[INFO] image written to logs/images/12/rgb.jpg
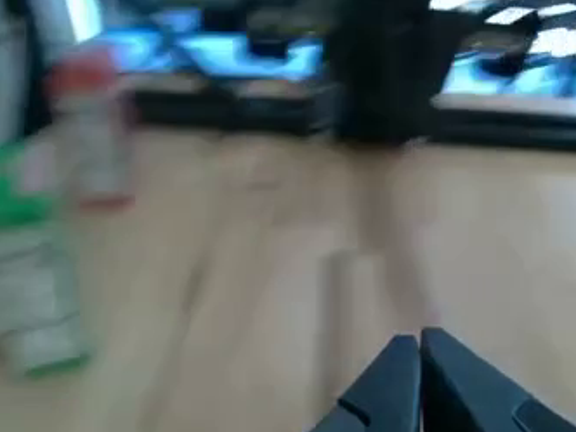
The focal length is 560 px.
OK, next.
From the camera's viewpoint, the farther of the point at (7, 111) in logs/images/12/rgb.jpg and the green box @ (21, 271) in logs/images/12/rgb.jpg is the point at (7, 111) in logs/images/12/rgb.jpg.
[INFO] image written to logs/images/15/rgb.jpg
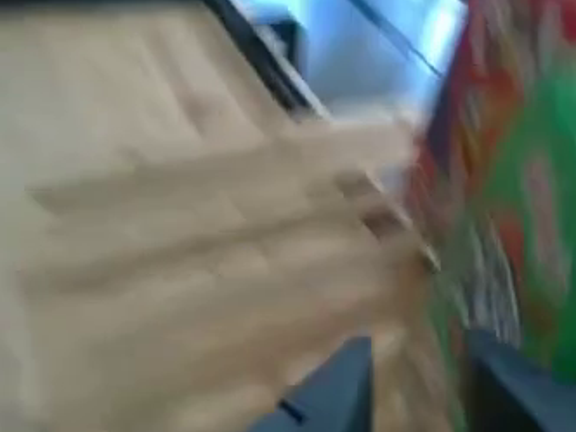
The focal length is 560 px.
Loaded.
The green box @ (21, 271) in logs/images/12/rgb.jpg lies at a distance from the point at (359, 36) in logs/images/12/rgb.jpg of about 23 cm.
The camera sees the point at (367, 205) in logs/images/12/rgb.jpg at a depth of 54 cm.
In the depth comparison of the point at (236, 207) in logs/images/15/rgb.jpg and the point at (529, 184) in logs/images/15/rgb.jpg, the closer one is the point at (529, 184) in logs/images/15/rgb.jpg.
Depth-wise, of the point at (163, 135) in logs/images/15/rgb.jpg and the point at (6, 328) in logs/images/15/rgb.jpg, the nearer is the point at (6, 328) in logs/images/15/rgb.jpg.
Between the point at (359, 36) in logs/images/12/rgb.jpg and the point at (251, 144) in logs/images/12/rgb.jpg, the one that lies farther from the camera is the point at (251, 144) in logs/images/12/rgb.jpg.
